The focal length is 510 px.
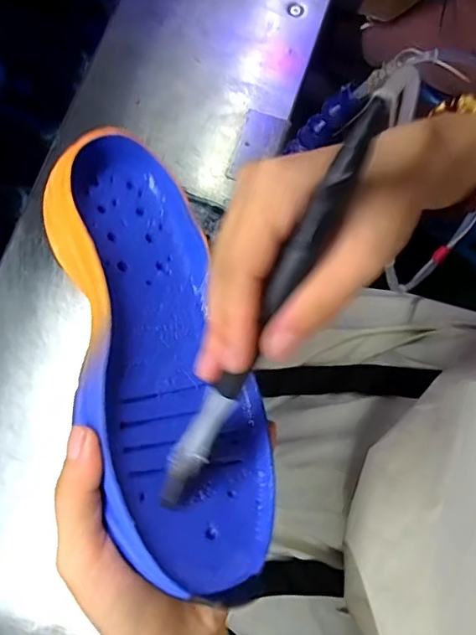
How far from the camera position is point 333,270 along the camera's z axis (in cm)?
19.0

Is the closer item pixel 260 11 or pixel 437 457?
pixel 437 457

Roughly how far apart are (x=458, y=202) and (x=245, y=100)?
37.5 cm

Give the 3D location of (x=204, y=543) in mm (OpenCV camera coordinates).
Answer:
(-14, 96, 216)

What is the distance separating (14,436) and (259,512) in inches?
13.54

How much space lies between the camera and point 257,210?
0.598ft

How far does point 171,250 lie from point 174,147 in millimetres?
301

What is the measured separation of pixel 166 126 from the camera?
21.97 inches

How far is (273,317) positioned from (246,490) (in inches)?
3.71

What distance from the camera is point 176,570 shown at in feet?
0.657

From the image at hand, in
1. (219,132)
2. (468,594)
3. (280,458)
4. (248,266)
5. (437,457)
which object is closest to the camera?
(248,266)

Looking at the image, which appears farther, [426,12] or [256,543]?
[426,12]

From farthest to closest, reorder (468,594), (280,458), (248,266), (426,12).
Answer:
1. (426,12)
2. (280,458)
3. (468,594)
4. (248,266)

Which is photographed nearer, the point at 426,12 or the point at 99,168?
the point at 99,168

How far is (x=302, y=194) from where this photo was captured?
18.3 cm

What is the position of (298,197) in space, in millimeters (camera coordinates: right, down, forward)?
(22, -43, 183)

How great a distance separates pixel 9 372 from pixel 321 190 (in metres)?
0.427

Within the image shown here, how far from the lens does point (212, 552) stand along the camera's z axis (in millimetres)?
215

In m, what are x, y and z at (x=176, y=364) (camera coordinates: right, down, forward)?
(-0.032, 0.024, 0.261)

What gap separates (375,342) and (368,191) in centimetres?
31.0

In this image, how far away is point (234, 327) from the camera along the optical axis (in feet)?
0.625

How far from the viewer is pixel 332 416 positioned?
0.433 meters

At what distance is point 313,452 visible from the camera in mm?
416
